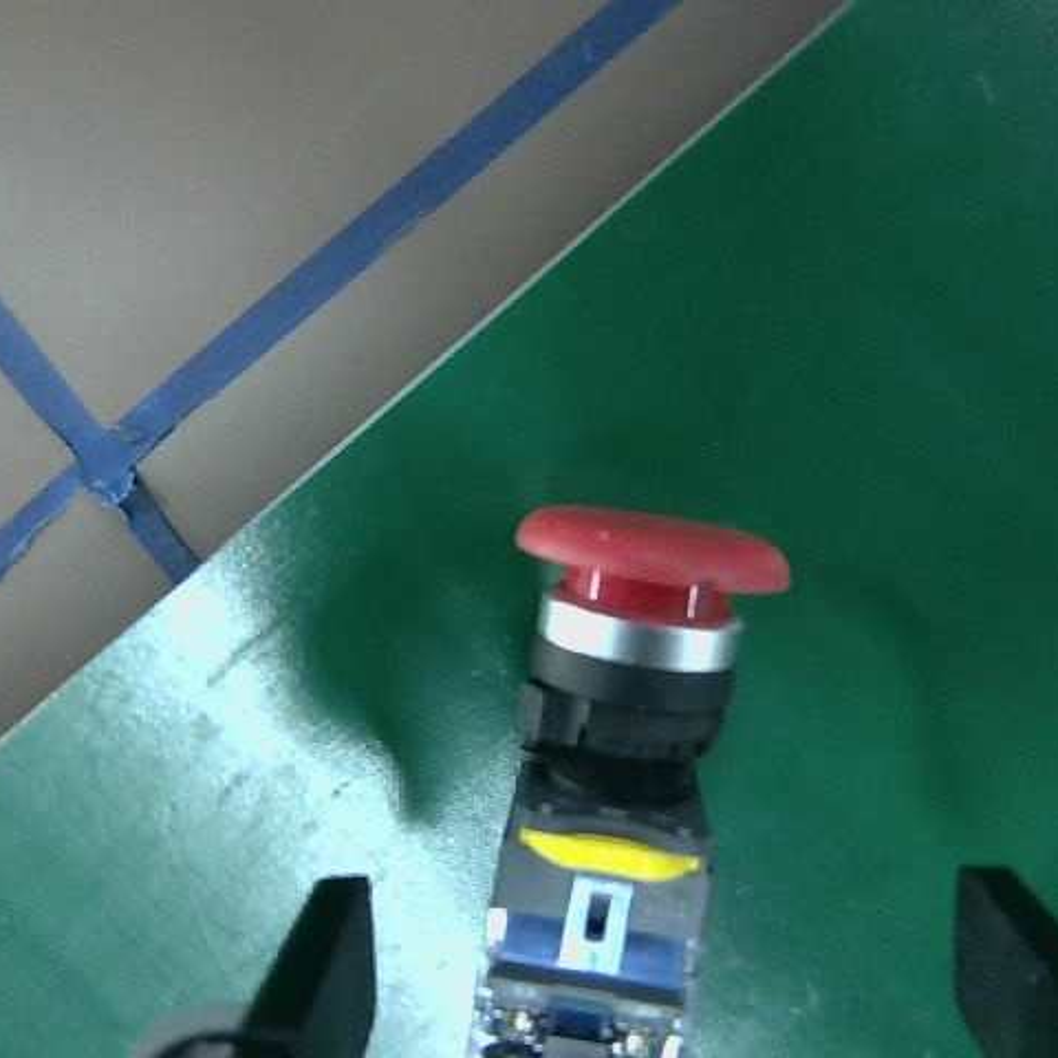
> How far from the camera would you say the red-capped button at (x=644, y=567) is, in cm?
Somewhere near 14.1 cm.
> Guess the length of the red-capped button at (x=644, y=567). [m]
Looks like 0.041 m.
